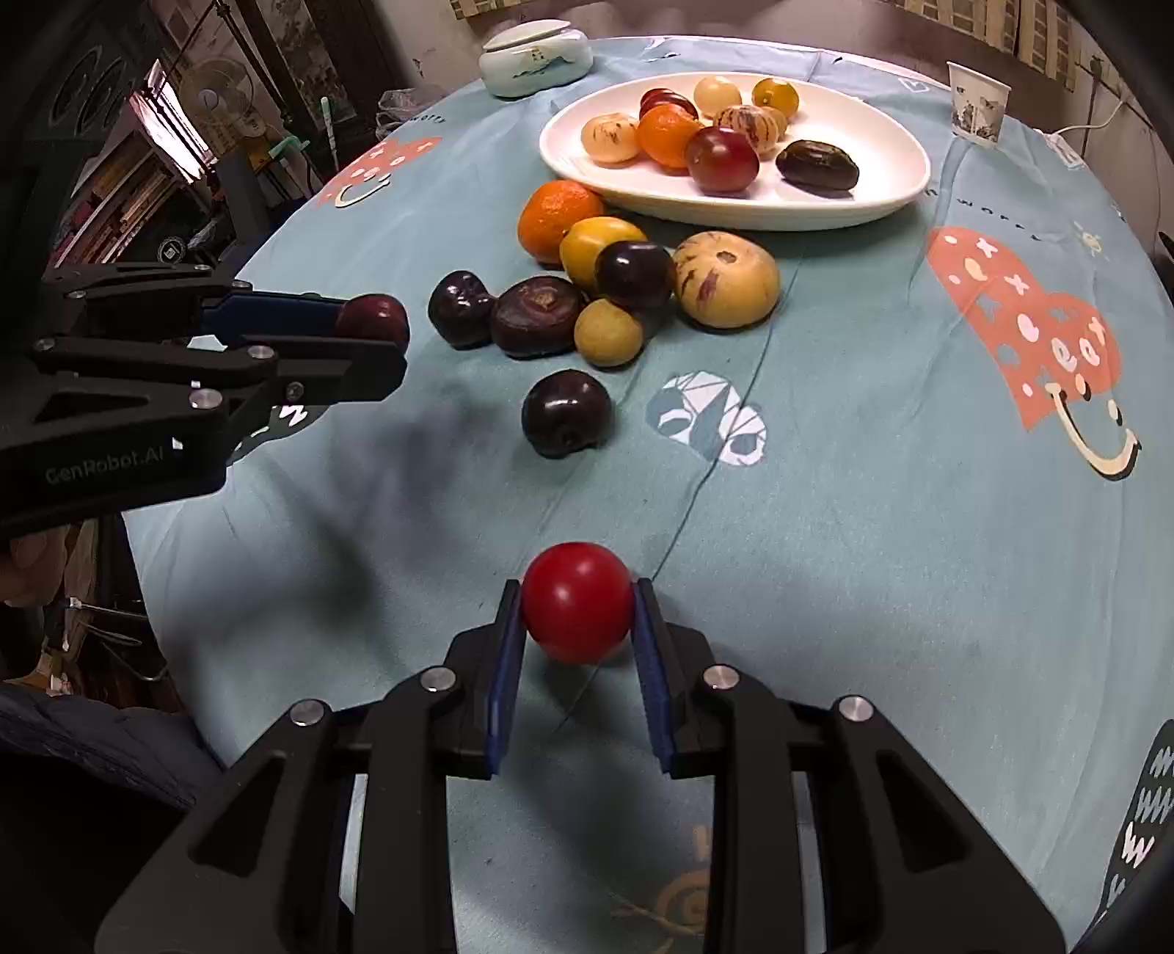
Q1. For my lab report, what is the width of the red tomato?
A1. 2.7 centimeters

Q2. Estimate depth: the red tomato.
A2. 10.2 centimeters

